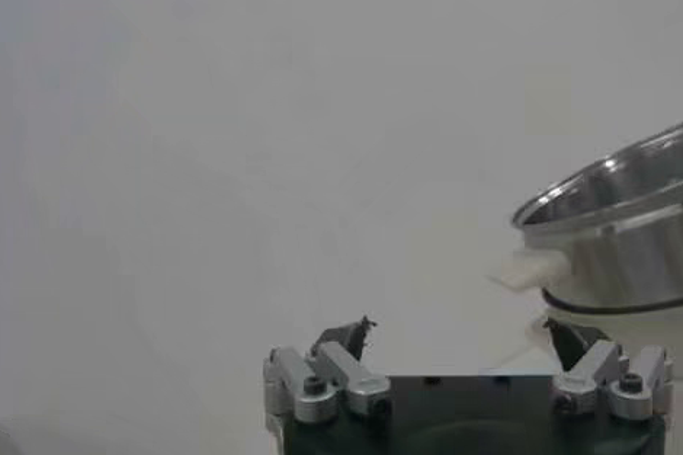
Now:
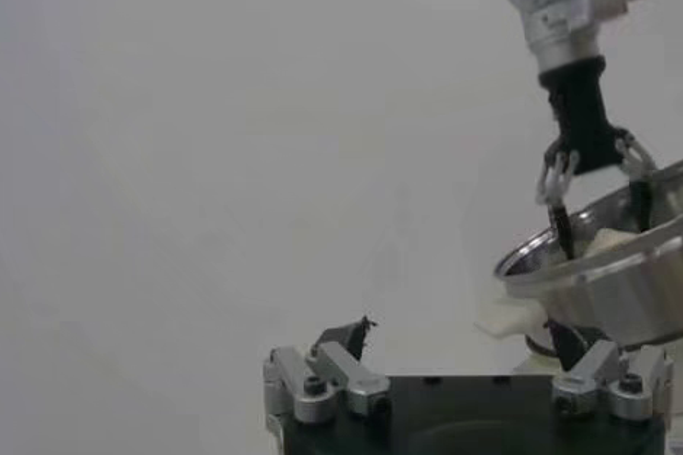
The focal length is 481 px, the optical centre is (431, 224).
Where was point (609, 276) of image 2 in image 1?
[640, 228]
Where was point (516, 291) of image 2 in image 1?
[536, 242]
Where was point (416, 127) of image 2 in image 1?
[429, 74]
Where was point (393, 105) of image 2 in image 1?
[404, 50]
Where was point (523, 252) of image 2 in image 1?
[543, 201]
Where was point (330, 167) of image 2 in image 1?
[338, 116]
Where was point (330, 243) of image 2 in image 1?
[337, 195]
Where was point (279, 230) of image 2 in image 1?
[284, 180]
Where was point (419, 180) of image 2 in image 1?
[431, 132]
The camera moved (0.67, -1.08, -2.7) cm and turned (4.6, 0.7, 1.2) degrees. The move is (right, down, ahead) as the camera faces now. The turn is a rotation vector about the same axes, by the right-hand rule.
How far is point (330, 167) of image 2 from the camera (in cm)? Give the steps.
Same point in image 1: (338, 116)
Lens distortion: small
With the camera's turn undone = (338, 116) rotated by (-4.6, -0.7, -1.2) degrees = (331, 158)
Parallax in y = 158 - 167 = -9 px, too small to triangulate
Depth ≈ 67.4 cm
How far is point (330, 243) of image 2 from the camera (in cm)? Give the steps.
Same point in image 1: (337, 195)
Lens distortion: small
With the camera's turn undone = (337, 195) rotated by (-4.6, -0.7, -1.2) degrees = (331, 236)
Parallax in y = 236 - 243 = -7 px, too small to triangulate
Depth ≈ 66.9 cm
